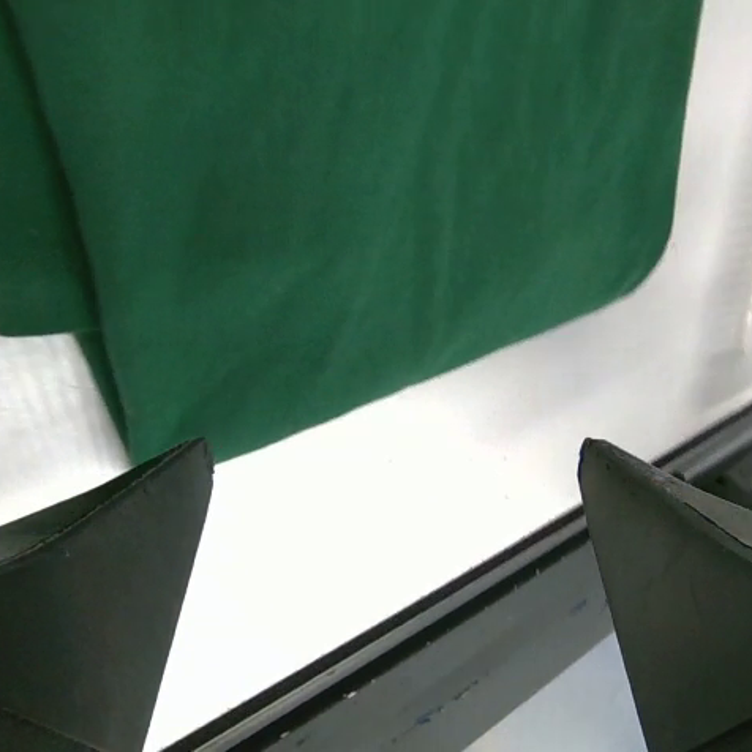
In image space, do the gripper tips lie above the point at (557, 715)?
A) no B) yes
B
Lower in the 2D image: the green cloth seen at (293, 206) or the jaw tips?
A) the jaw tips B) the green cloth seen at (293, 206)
A
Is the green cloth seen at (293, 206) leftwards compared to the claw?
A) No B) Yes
B
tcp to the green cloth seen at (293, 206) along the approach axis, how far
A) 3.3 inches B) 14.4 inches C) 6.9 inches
A
